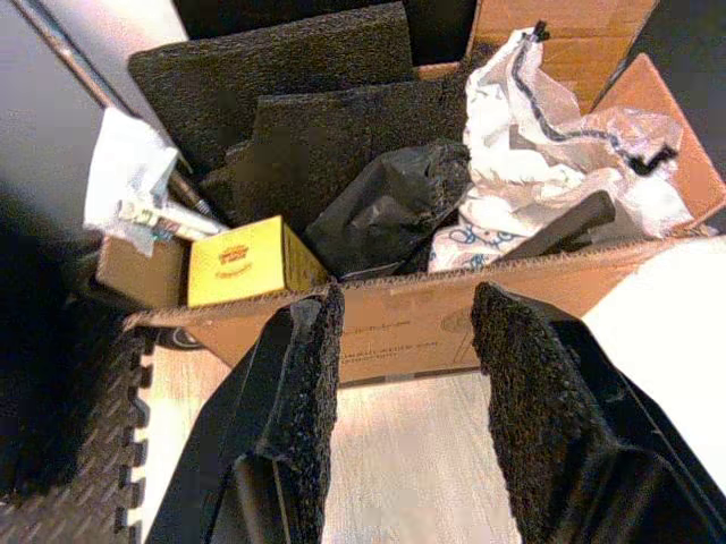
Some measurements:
the black bag @ <386, 209> camera range: 47.0 centimeters
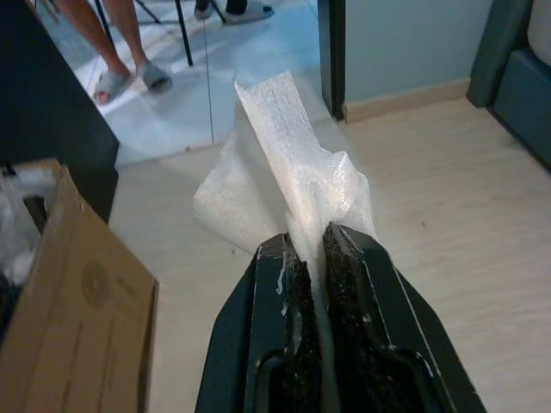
the crumpled white tissue sheet @ <275, 164> camera range: 9.8 centimeters
